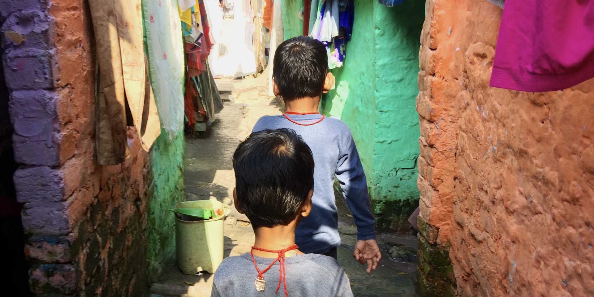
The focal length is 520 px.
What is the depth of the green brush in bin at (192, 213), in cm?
419.9
